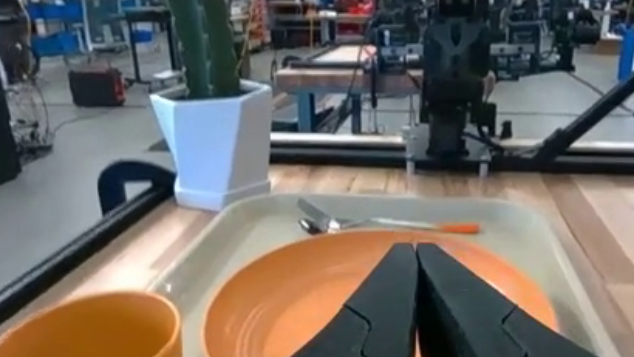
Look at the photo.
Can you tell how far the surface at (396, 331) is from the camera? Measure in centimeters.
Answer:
Around 6.5 cm
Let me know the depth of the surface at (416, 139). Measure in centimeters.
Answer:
Around 75.6 cm
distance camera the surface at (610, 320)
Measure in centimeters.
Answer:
Around 37.8 cm
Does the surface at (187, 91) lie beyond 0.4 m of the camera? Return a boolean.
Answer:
True
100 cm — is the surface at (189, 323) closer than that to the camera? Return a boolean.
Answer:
True
